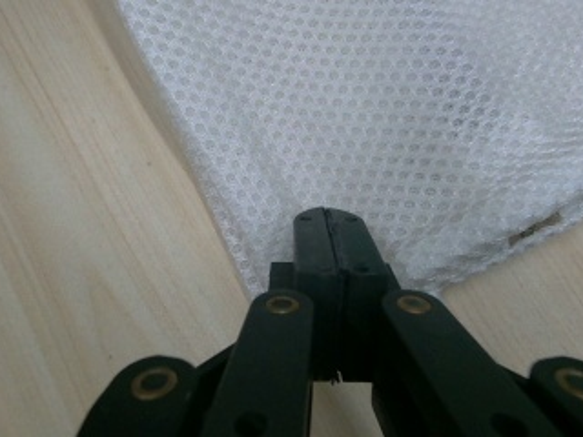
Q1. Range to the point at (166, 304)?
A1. The point at (166, 304) appears at a camera distance of 11.6cm.

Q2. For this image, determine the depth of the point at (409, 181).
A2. In camera coordinates, the point at (409, 181) has a depth of 10.3cm.

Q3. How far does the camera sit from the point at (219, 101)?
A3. The depth of the point at (219, 101) is 10.6cm.

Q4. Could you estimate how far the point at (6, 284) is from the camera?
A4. The distance from the camera to the point at (6, 284) is 11.9cm.

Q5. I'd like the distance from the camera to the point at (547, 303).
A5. From the viewpoint of this photo, the point at (547, 303) is 11.0cm away.

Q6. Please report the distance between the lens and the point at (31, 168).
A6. Seen from the camera, the point at (31, 168) lies at a depth of 12.4cm.

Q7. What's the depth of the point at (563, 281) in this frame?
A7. The point at (563, 281) lies at roughly 11.1cm from the camera.

